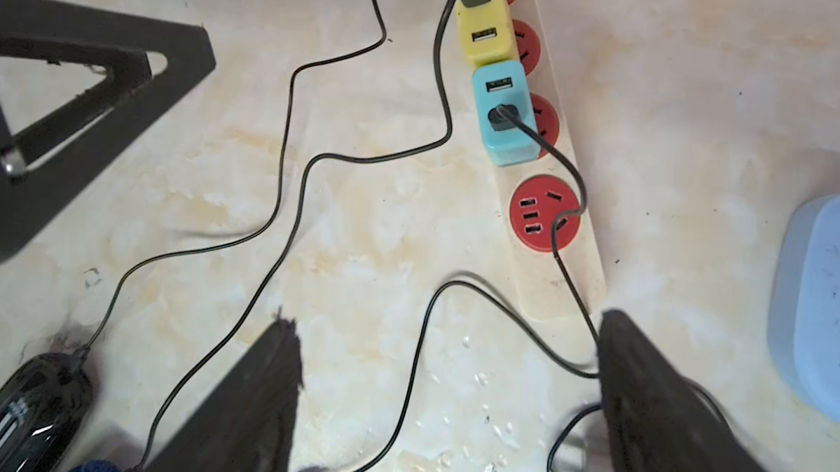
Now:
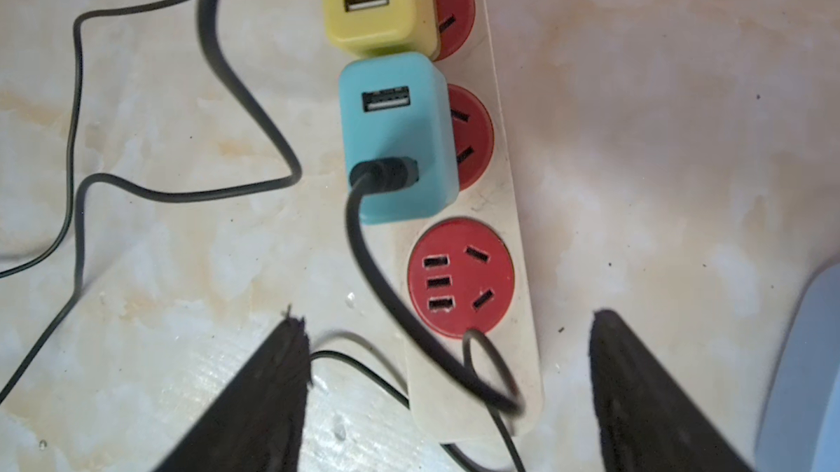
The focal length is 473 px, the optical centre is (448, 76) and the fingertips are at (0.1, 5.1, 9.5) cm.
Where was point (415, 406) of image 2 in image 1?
[522, 306]
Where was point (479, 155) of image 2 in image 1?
[551, 135]
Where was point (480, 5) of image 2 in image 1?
[544, 46]
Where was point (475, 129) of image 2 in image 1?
[547, 119]
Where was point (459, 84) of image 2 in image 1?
[535, 92]
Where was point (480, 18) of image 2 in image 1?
[544, 54]
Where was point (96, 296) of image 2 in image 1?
[295, 257]
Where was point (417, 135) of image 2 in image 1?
[518, 101]
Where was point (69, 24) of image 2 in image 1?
[274, 80]
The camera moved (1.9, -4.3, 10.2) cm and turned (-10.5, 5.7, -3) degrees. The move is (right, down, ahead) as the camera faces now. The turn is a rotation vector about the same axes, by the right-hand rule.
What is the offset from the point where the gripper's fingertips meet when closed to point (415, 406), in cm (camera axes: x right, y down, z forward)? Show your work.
In image 1: (522, 306)
Lens distortion: small
With the camera's turn undone = (522, 306) rotated by (10.5, -5.7, 3) degrees = (462, 207)
Disparity in y = 207 - 406 = -199 px
Pixels from centre = 207 - 76 = 131 px
Depth = (focal length · move down - pixels from centre · move ahead) / disparity = (473 · (-4.3) - 131 · 10.2) / (-199) = (-2033.9 - 1336.2) / (-199) = -3370.1 / (-199) = 16.9 cm
Right of the camera ≈ -1.2 cm
Down from the camera ≈ 11.0 cm
From the fingertips = (right, down, depth) - fingertips = (-1.2, 11.0, 16.9) - (0.1, 5.1, 9.5) = (-1.3, 5.9, 7.4) cm
Is that point where the fingertips would close? no
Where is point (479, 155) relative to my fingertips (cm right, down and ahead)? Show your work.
In image 1: (551, 135)
Lens distortion: small
With the camera's turn undone = (551, 135) rotated by (10.5, -5.7, 3) degrees = (501, 52)
Disparity in y = 52 - 155 = -103 px
Pixels from centre = 52 - 76 = -24 px
Depth = (focal length · move down - pixels from centre · move ahead) / disparity = (473 · (-4.3) - (-24) · 10.2) / (-103) = (-2033.9 - (-244.8)) / (-103) = -1789.1 / (-103) = 17.4 cm
Right of the camera ≈ 1.1 cm
Down from the camera ≈ 2.7 cm
From the fingertips = (right, down, depth) - fingertips = (1.1, 2.7, 17.4) - (0.1, 5.1, 9.5) = (1.0, -2.4, 7.9) cm
Is that point where the fingertips would close? no
